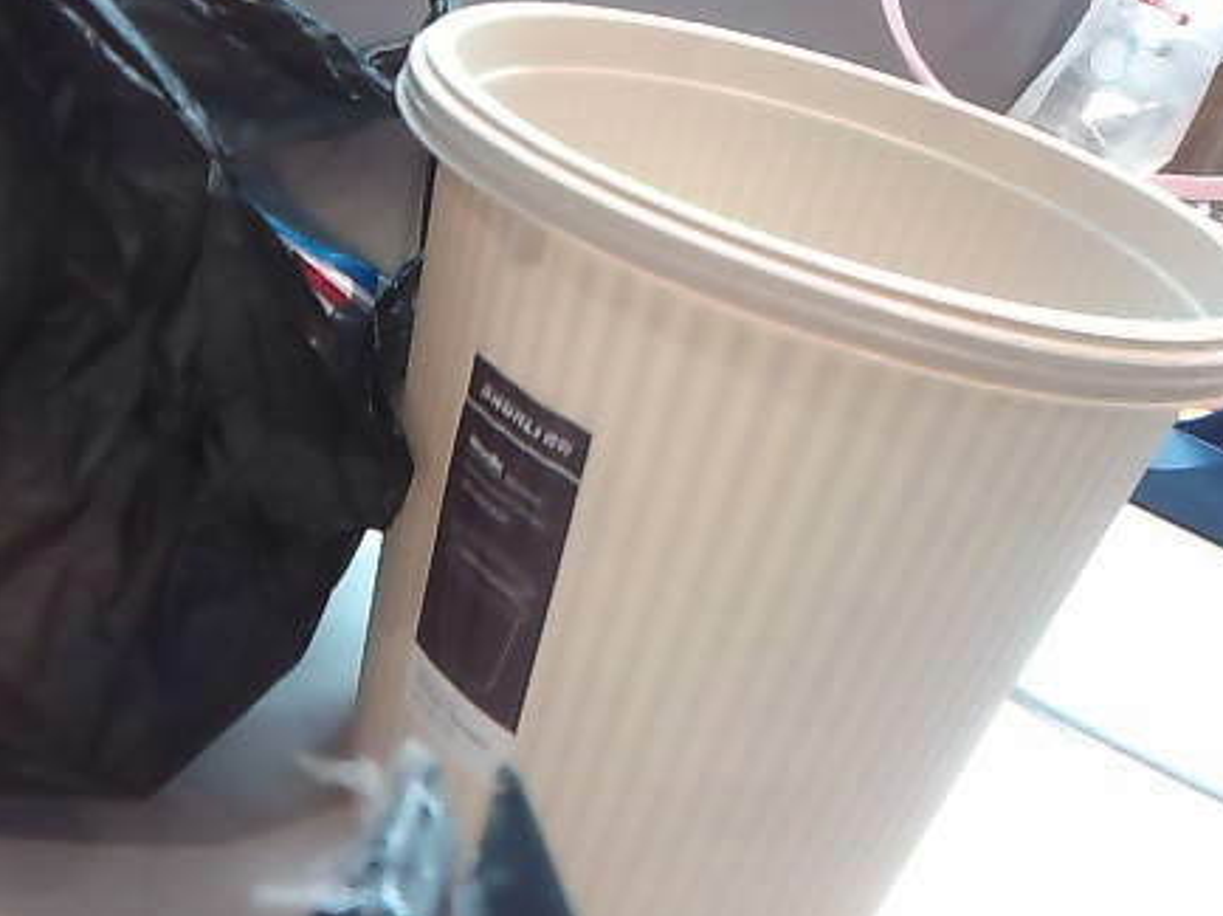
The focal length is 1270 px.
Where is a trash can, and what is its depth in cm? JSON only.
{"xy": [804, 356], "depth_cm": 27.2}
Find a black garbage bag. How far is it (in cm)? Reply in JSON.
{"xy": [35, 460], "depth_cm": 31.5}
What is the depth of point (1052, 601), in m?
0.34
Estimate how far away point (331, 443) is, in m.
0.31
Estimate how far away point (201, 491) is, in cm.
33.4
